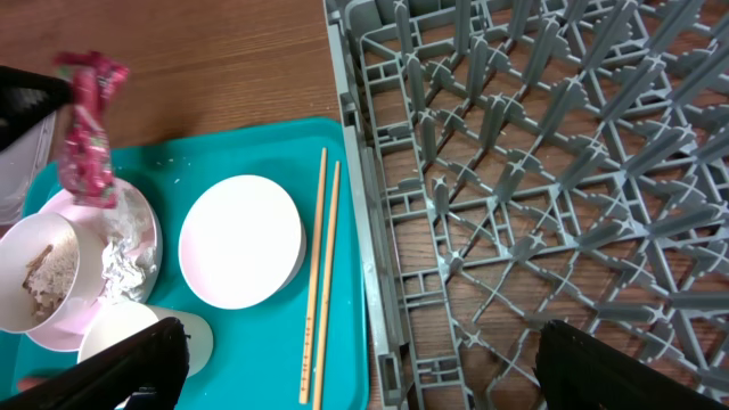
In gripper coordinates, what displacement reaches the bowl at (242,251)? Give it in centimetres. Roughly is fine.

left: 12, down: 12, forward: 24

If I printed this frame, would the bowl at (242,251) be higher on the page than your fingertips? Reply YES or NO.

YES

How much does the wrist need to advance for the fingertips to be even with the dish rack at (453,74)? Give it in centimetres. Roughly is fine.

33

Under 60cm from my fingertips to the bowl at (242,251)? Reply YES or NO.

YES

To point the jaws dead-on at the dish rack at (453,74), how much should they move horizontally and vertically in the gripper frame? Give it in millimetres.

right: 92, up: 34

